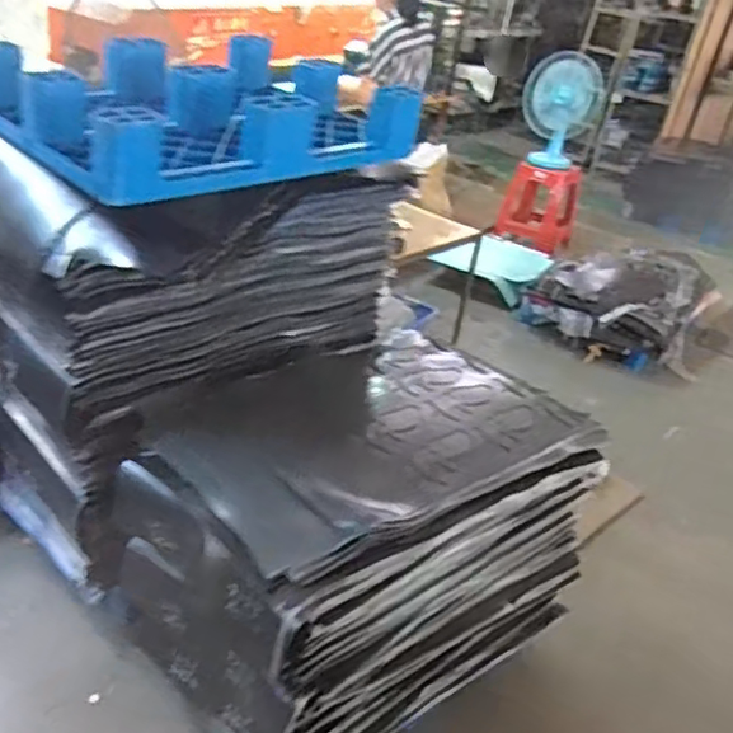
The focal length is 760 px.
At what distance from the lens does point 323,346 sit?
2.017 metres

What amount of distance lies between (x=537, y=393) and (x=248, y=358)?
0.729m

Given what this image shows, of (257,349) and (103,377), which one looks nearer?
(103,377)

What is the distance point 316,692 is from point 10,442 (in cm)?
117.3

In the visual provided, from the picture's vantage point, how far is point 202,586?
139.8 cm

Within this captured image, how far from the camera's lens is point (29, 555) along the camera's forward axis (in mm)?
2041

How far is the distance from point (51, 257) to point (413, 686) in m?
1.159

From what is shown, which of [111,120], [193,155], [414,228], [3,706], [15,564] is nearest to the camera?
[111,120]

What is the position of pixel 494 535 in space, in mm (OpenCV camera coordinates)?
(272, 362, 1644)

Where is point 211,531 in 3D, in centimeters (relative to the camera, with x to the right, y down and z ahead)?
(-27.9, 29.7, 134.1)

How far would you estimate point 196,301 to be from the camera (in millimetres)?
1672

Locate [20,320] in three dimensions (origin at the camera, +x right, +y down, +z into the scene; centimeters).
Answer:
(-77.6, -10.4, 166.4)

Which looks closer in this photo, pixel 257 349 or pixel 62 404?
pixel 62 404

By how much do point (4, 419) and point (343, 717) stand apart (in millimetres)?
1242

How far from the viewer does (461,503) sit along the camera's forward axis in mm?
1538

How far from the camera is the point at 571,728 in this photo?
214.3 cm

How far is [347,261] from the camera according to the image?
6.523 ft

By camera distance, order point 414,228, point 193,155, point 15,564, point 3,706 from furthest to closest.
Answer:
point 414,228, point 15,564, point 3,706, point 193,155

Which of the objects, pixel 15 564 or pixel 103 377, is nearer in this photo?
pixel 103 377

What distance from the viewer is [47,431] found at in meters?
1.685

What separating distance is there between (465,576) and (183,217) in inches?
36.59

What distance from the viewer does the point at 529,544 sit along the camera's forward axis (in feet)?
5.794

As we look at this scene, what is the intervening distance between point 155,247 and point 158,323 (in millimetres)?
211
